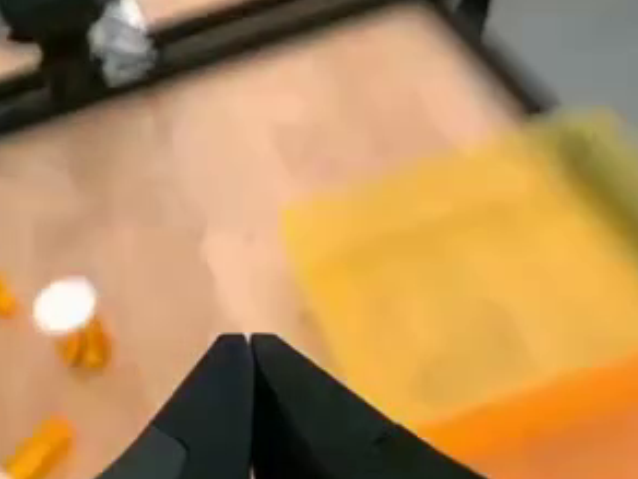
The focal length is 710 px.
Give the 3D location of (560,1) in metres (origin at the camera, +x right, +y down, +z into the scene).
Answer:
(0.648, -0.658, 2.110)

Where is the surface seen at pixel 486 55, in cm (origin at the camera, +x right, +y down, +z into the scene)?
(14.8, -16.8, 68.7)

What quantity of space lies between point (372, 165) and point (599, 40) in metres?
1.579

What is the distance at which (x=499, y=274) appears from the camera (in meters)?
0.561

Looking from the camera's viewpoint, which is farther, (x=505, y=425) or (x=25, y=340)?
(x=25, y=340)

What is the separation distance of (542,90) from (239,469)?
636 mm

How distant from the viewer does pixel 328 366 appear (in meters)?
0.517

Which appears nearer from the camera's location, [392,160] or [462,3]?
[392,160]

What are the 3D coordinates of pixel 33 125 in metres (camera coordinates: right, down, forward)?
(-0.292, -0.118, 0.684)

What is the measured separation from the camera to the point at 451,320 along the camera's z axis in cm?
53.9

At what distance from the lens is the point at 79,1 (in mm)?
587

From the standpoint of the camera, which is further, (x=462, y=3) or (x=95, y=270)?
(x=462, y=3)

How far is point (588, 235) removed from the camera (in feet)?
1.903

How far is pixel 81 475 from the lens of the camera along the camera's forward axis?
468 millimetres

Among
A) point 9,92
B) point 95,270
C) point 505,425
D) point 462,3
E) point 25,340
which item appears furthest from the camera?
point 462,3

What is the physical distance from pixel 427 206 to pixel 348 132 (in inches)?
4.83

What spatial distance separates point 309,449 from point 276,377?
18 mm

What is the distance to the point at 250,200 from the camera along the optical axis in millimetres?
613

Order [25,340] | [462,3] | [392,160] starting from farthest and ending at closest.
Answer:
[462,3] → [392,160] → [25,340]

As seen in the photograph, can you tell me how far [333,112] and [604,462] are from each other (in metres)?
0.362

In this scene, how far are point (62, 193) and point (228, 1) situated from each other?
28.8 cm

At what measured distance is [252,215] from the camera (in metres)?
0.603

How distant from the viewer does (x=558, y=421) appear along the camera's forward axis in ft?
1.560
